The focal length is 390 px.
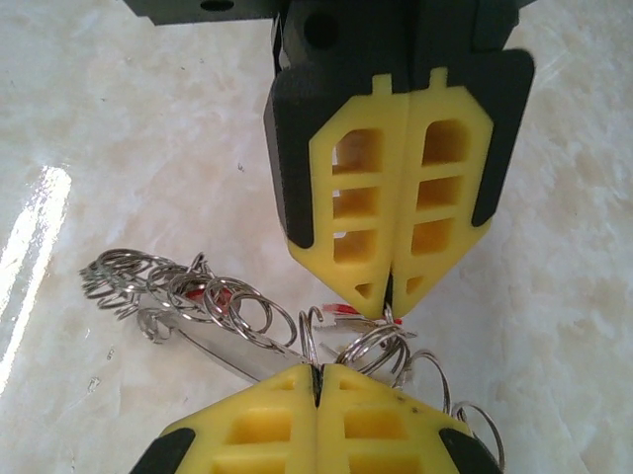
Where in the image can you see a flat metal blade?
(227,351)

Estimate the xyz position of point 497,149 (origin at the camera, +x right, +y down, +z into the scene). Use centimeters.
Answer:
(3.9, -2.0, 8.3)

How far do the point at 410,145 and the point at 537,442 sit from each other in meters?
0.275

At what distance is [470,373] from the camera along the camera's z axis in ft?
0.869

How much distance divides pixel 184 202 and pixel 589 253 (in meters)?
0.338

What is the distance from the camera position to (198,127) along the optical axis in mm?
263

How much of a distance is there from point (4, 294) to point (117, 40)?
181 millimetres

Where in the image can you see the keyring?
(374, 343)

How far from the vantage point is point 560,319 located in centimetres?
30.4

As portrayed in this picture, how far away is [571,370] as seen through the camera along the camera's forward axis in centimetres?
29.1

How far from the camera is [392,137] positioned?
0.077 metres

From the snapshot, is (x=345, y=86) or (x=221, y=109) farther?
(x=221, y=109)

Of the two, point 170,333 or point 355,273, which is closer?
point 355,273

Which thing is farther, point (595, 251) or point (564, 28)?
point (564, 28)

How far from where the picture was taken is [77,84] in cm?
24.8

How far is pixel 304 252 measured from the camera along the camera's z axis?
8.9 centimetres

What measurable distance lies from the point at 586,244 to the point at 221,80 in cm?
33.5

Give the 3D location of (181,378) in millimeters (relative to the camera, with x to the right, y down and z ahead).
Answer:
(-74, 75, 211)

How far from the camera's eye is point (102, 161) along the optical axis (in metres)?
0.236
